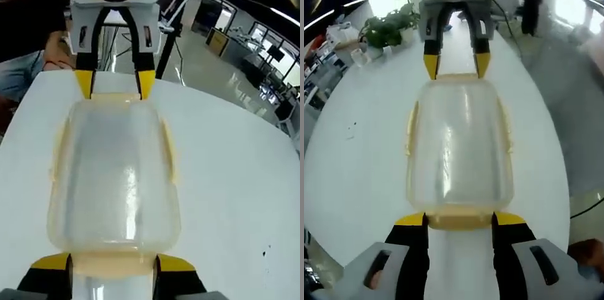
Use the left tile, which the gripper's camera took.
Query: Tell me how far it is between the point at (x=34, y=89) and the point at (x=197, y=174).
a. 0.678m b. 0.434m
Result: b
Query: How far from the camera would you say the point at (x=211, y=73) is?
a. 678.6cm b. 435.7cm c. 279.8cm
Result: c
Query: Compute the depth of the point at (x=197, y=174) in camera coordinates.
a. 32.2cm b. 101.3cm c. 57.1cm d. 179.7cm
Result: a
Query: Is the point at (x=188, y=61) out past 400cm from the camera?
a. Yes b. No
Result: b
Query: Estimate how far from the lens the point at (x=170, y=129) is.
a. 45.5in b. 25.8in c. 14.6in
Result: c
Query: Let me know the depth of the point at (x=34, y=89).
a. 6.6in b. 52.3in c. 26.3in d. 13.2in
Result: d
